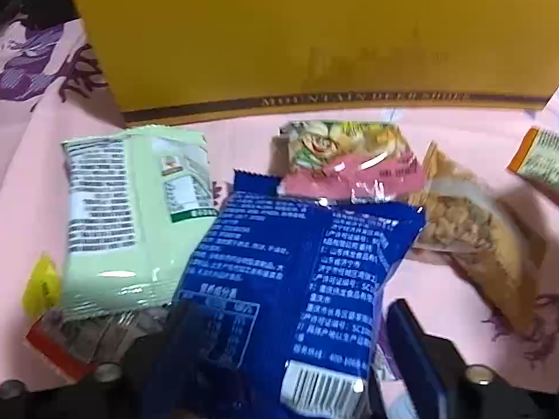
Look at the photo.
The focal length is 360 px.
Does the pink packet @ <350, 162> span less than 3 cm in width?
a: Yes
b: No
b
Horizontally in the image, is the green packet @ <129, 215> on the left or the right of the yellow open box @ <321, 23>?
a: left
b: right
a
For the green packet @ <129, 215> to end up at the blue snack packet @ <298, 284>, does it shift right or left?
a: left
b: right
b
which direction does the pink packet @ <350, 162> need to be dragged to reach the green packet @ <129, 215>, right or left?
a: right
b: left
b
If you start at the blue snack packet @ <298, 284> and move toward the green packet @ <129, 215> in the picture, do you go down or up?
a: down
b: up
b
